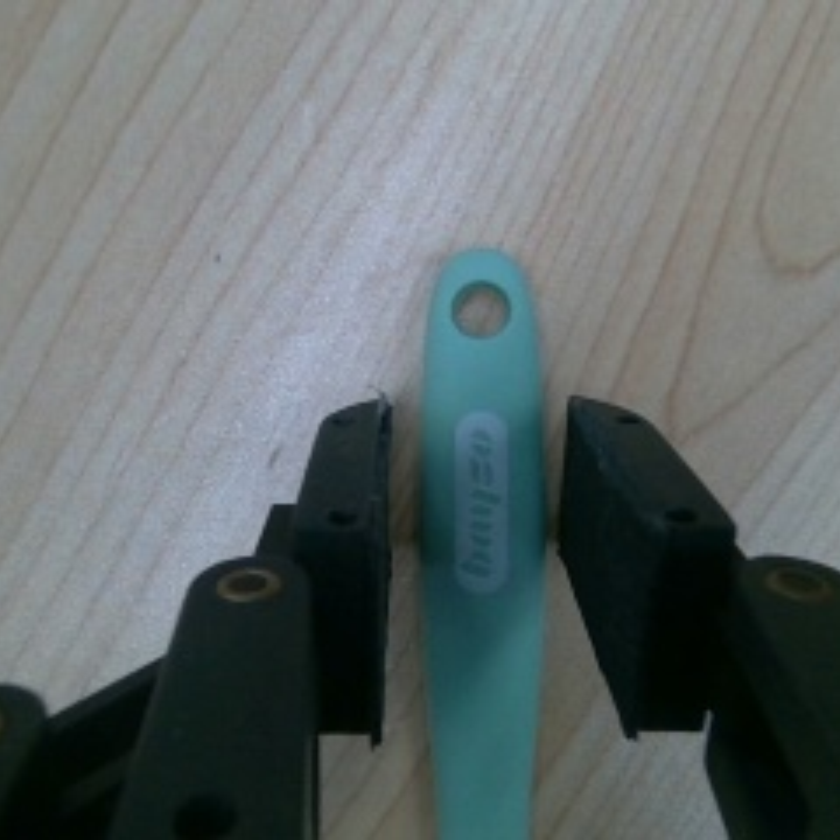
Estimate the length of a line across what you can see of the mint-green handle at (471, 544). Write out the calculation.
Real span ≈ 1.4 cm
Opposite edges: (421, 544), (540, 544)
Span in the image = 540 - 421 = 119 px
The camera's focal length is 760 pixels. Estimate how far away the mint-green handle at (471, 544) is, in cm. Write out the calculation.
Depth = focal length · real span / span in the image = 760 · 1.4 / 119 = 8.9 cm
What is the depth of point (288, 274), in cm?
11.3
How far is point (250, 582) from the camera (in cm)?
7.1
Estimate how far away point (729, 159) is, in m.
0.11
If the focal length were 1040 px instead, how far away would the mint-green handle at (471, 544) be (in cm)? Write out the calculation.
Depth = focal length · real span / span in the image = 1040 · 1.4 / 119 = 12.2 cm
